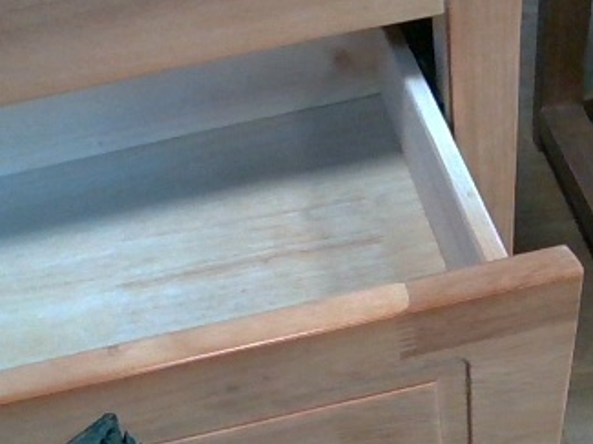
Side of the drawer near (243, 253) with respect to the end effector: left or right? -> I'm going with left.
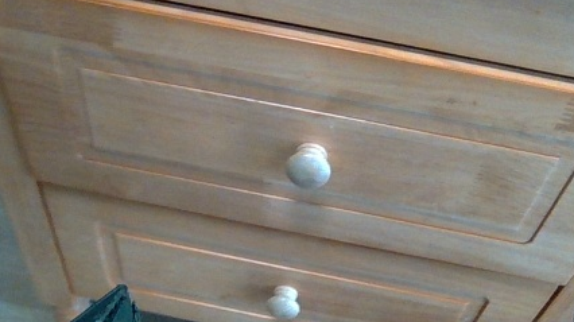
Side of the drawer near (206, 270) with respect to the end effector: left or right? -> I'm going with left.
